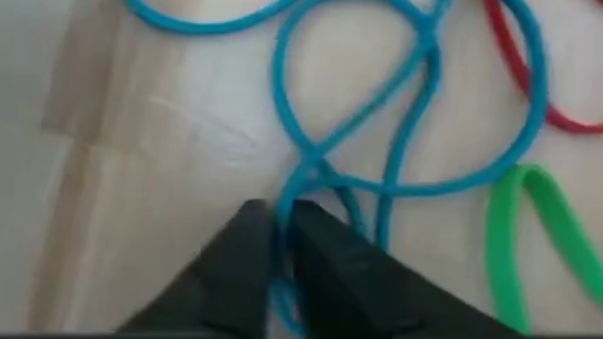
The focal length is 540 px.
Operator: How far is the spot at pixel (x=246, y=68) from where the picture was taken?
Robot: 10 cm from the camera.
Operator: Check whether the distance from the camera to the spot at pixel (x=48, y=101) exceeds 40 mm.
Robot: yes
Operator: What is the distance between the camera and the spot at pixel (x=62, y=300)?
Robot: The spot at pixel (x=62, y=300) sits about 9 cm away.
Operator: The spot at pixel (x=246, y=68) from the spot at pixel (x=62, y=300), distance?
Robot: Roughly 5 cm in a straight line.
